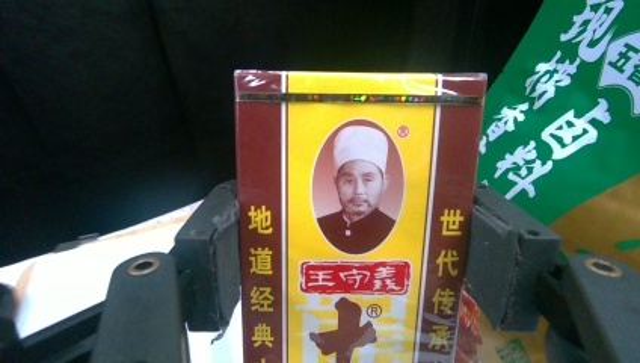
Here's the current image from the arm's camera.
How far is the spot at pixel (127, 217) from me, looking through this camera, in centimetres?
Answer: 114.9
What depth does the camera see the small flat carton seen at (361, 220) at, in centimetres?
Answer: 8.4
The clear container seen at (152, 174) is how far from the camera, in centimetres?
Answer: not in frame
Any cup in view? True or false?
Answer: false
Could you tell me how far apart the spot at pixel (200, 173) and the spot at pixel (68, 226) really are, in centimetres?
Answer: 44.3
